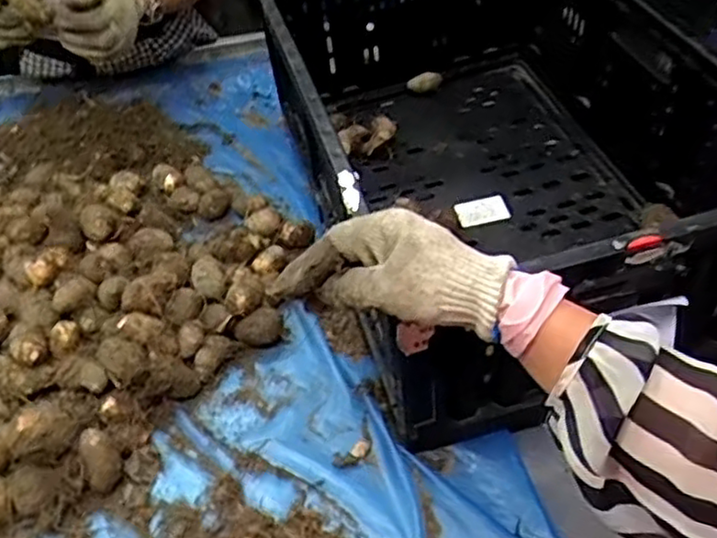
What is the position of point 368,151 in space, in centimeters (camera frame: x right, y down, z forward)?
(1.3, -15.9, 93.8)

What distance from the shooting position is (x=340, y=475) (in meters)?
0.65

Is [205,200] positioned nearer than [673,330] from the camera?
No

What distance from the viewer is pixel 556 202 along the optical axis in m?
0.84

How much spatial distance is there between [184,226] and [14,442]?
364 millimetres

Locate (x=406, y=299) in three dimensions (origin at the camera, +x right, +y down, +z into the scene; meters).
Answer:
(0.031, 0.020, 0.458)

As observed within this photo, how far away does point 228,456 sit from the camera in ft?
2.15

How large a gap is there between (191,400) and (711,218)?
0.49 m

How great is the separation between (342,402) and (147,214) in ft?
1.05

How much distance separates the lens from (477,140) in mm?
947

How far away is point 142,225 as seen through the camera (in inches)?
31.26

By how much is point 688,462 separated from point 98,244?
2.014ft

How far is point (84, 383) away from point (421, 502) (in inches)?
12.96

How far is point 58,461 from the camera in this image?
1.985ft

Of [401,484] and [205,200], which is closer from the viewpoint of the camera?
[401,484]

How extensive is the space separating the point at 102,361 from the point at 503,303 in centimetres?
39.6

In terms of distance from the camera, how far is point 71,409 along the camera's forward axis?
0.64 m

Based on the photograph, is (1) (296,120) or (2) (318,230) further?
(1) (296,120)

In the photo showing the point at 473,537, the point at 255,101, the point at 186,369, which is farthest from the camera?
the point at 255,101

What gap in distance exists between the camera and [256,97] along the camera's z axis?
107.1 centimetres

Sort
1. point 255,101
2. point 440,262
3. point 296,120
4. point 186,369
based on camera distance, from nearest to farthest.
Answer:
1. point 440,262
2. point 186,369
3. point 296,120
4. point 255,101

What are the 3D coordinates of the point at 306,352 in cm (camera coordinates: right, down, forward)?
(-5.6, 8.9, 74.4)

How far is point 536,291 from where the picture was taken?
452 millimetres
